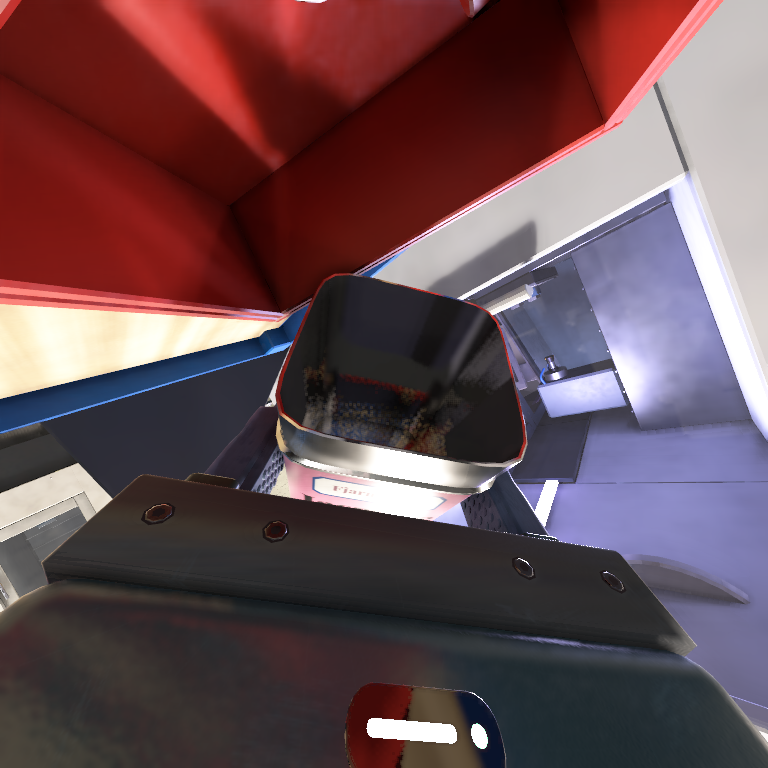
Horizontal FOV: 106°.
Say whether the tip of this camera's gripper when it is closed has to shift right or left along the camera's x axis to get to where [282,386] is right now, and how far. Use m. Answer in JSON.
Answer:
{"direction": "left", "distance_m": 0.025}

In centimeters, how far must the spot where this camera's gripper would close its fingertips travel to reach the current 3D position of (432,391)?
3.6

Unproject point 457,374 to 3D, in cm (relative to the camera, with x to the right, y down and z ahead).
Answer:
(3.7, -0.5, 14.4)

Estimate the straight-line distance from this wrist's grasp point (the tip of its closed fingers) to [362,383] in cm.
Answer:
2.7

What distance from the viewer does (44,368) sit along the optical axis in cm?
20.7

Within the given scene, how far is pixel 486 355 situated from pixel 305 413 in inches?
3.38

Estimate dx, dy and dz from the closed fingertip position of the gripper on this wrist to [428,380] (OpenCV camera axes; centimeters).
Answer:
(2.8, -1.9, 0.8)

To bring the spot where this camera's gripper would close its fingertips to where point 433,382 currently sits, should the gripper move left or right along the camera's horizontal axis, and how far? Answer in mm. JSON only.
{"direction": "right", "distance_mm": 31}

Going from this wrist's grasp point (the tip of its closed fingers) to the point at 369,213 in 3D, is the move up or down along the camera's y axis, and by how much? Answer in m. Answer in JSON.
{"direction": "up", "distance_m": 0.088}

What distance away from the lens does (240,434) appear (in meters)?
0.10

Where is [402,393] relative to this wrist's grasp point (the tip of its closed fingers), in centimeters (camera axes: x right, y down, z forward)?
(1.4, -1.1, 2.1)

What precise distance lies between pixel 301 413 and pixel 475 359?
81 mm

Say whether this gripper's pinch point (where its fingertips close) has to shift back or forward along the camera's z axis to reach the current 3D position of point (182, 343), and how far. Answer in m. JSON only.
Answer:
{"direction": "forward", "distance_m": 0.128}

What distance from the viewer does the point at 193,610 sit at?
39 mm

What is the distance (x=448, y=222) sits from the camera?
0.12 metres

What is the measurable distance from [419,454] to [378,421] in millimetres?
130

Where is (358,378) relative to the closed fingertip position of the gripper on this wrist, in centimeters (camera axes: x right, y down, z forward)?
(-1.2, -2.0, 1.4)

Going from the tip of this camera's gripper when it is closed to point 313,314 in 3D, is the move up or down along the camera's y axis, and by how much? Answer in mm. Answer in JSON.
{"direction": "up", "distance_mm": 43}

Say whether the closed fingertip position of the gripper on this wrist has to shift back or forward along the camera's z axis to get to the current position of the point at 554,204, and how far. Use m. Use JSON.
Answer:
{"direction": "forward", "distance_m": 0.238}

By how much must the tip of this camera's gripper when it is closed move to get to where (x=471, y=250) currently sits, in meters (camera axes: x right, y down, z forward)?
(0.150, -0.241, 0.325)
